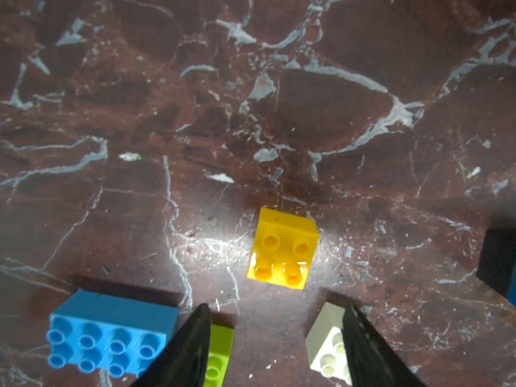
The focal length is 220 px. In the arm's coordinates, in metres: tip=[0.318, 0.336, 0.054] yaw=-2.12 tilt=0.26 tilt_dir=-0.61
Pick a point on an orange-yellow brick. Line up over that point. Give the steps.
Orange-yellow brick: pixel (286, 234)
Spot straight below the gripper: (277, 283)
Error right in the picture ≈ 0.005 m
Error up in the picture ≈ 0.026 m
Picture right, in the arm's axes = (cos(yaw), sin(yaw)) = (cos(-2.12), sin(-2.12)) = (-0.522, -0.853)
Picture up, in the arm's axes = (-sin(yaw), cos(yaw)) = (0.853, -0.522)
Move = error right × picture right + error up × picture up = 0.005 × (-0.522, -0.853) + 0.026 × (0.853, -0.522) = (0.020, -0.018) m
Goal = tip + move = (0.318, 0.336) + (0.020, -0.018) = (0.338, 0.318) m
Distance to move = √(0.020² + (-0.018)²) = 0.027 m
Lined up before moving (within 0.02 m)? 0.027 ≥ 0.02, so no
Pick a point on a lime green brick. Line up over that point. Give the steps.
Lime green brick: pixel (222, 335)
Spot straight below the gripper: (277, 283)
Error right in the picture ≈ -0.035 m
Error up in the picture ≈ -0.046 m
Picture right, in the arm's axes = (cos(yaw), sin(yaw)) = (cos(-2.12), sin(-2.12)) = (-0.522, -0.853)
Picture up, in the arm's axes = (-sin(yaw), cos(yaw)) = (0.853, -0.522)
Move = error right × picture right + error up × picture up = -0.035 × (-0.522, -0.853) + (-0.046) × (0.853, -0.522) = (-0.021, 0.054) m
Goal = tip + move = (0.318, 0.336) + (-0.021, 0.054) = (0.297, 0.390) m
Distance to move = √((-0.021)² + 0.054²) = 0.058 m
Lined up before moving (within 0.02 m)? 0.058 ≥ 0.02, so no
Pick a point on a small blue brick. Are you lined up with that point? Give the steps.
Small blue brick: pixel (112, 333)
Spot straight below the gripper: (277, 283)
Error right in the picture ≈ -0.093 m
Error up in the picture ≈ -0.031 m
Picture right, in the arm's axes = (cos(yaw), sin(yaw)) = (cos(-2.12), sin(-2.12)) = (-0.522, -0.853)
Picture up, in the arm's axes = (-sin(yaw), cos(yaw)) = (0.853, -0.522)
Move = error right × picture right + error up × picture up = -0.093 × (-0.522, -0.853) + (-0.031) × (0.853, -0.522) = (0.022, 0.096) m
Goal = tip + move = (0.318, 0.336) + (0.022, 0.096) = (0.340, 0.432) m
Distance to move = √(0.022² + 0.096²) = 0.098 m
Lined up (within 0.02 m)? 0.098 ≥ 0.02, so no
